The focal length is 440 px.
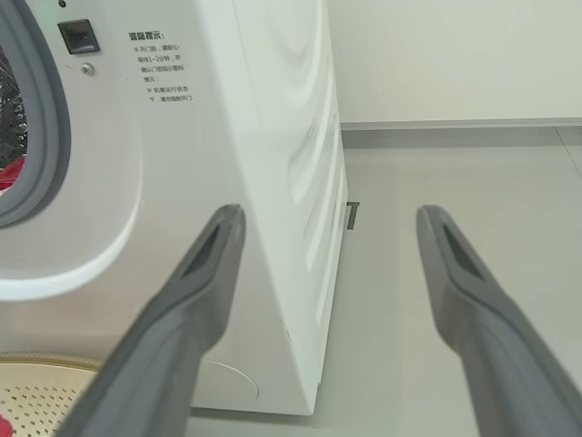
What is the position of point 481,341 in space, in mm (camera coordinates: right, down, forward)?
(33, 22, 76)

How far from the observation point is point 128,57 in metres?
0.284

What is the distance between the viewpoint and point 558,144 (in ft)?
3.201

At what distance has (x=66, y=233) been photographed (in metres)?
0.431

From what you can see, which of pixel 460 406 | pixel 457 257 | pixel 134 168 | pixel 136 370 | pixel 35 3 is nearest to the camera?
pixel 136 370

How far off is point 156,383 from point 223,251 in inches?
1.33

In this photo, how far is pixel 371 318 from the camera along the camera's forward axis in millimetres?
683

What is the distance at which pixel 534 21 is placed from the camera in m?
0.804

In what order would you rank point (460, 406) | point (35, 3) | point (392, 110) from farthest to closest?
point (392, 110)
point (460, 406)
point (35, 3)

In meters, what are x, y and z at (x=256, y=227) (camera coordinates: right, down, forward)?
(-0.029, 0.007, 0.355)

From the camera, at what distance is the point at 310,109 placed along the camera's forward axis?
55.8 centimetres

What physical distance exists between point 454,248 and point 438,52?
885 mm

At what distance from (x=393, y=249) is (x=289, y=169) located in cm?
40.6

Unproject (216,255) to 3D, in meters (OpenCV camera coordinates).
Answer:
(-0.016, 0.008, 0.094)

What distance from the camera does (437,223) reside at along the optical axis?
0.350ft

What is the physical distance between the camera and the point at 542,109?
2.950 feet

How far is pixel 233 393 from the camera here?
535mm

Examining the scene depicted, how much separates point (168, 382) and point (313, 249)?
491 millimetres

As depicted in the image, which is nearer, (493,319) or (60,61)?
(493,319)

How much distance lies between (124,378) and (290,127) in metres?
0.404

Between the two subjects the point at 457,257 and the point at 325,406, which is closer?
the point at 457,257

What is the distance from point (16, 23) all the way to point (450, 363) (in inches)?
23.81

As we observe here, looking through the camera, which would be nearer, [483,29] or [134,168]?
[134,168]
